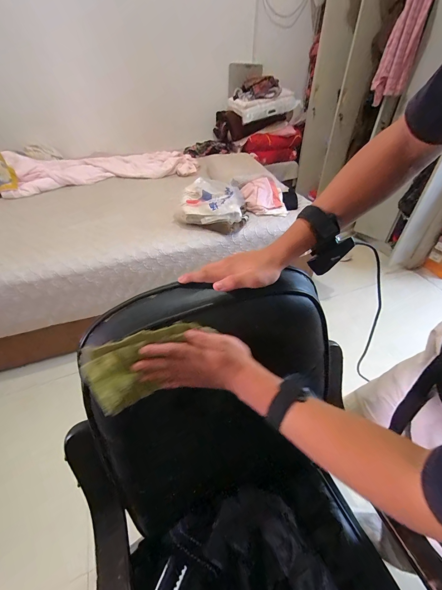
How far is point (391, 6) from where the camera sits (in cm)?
163.5

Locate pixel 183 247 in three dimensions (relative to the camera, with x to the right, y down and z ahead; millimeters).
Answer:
(-176, -226, 1236)

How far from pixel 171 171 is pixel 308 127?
1377 mm

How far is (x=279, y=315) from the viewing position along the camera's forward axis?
0.43 metres

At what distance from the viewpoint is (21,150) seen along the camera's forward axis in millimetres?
1825

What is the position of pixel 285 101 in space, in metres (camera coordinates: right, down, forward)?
(0.558, -1.660, 2.229)

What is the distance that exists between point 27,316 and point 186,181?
1402mm

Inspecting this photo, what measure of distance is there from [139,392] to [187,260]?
94.4cm

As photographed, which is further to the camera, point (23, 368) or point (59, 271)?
point (23, 368)

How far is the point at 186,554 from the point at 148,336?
466 mm

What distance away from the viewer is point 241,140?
2274 mm

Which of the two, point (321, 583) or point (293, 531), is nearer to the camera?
point (321, 583)

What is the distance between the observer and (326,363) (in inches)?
19.61

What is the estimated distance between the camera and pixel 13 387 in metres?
1.29

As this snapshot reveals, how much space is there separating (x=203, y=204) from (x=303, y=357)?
1.00m

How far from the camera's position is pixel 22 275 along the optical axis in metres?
1.05

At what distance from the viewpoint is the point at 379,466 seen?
27.1 centimetres

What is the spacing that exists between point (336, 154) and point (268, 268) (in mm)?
2217

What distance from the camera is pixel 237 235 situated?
1.30 meters

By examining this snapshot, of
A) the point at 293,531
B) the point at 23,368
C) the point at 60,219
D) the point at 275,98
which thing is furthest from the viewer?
the point at 275,98

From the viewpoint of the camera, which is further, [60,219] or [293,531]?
[60,219]

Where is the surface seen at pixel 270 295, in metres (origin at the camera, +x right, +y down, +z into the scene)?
(0.077, 0.001, 0.402)

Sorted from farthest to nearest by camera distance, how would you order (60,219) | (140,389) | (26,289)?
(60,219)
(26,289)
(140,389)
